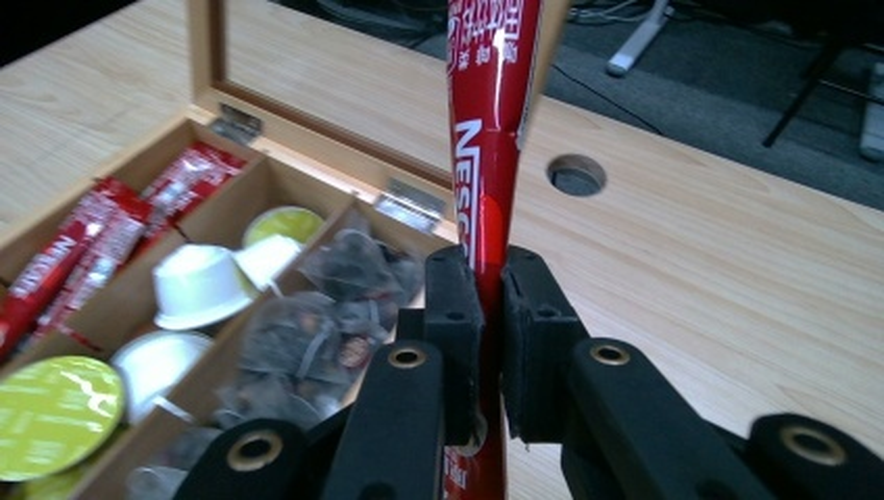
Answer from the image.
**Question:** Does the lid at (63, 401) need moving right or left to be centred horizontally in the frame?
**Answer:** right

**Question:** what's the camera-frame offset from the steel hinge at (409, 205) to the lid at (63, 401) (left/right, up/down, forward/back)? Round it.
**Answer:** 0.15 m left / 0.09 m down / 0.06 m back

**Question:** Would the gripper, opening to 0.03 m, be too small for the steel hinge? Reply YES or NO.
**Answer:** NO

